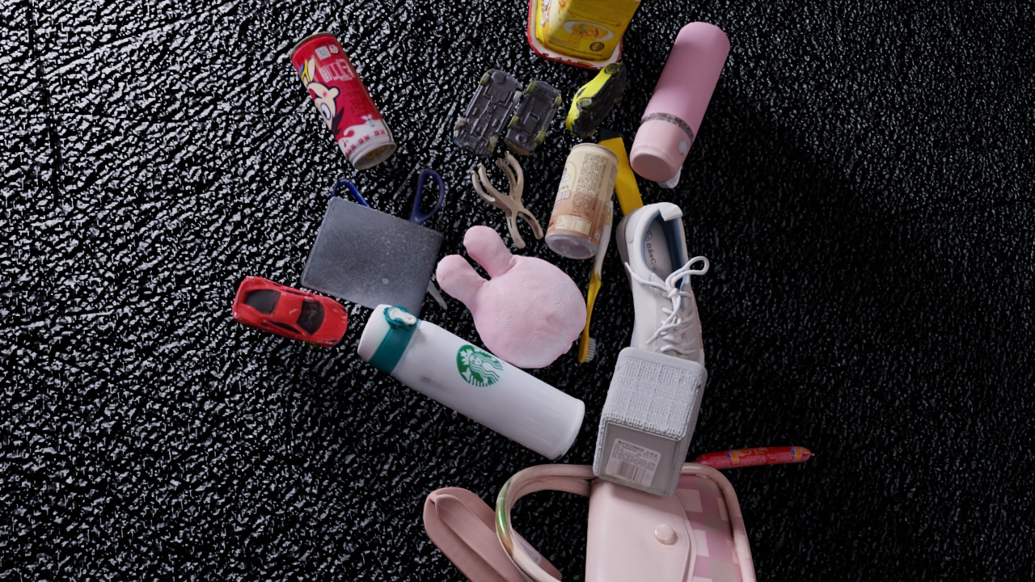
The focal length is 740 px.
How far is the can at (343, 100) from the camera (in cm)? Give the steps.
Edge pixels: (306, 37), (378, 164)
True size ≈ 14.9 cm
Size in pixels = √((378 - 306)² + (164 - 37)²) = 146 px
Distance from the camera = focal length · true size / size in pixels = 740 · 14.9 / 146 = 75.5 cm
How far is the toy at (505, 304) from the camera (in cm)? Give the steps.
Edge pixels: (463, 236), (577, 338)
True size ≈ 15.7 cm
Size in pixels = √((577 - 463)² + (338 - 236)²) = 153 px
Distance from the camera = focal length · true size / size in pixels = 740 · 15.7 / 153 = 75.9 cm
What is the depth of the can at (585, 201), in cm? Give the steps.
Edge pixels: (598, 144), (567, 257)
True size ≈ 12.8 cm
Size in pixels = √((598 - 567)² + (257 - 144)²) = 117 px
Distance from the camera = focal length · true size / size in pixels = 740 · 12.8 / 117 = 81.0 cm
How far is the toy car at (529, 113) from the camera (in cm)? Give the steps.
Edge pixels: (549, 84), (517, 153)
True size ≈ 8.5 cm
Size in pixels = √((549 - 517)² + (153 - 84)²) = 76 px
Distance from the camera = focal length · true size / size in pixels = 740 · 8.5 / 76 = 82.8 cm
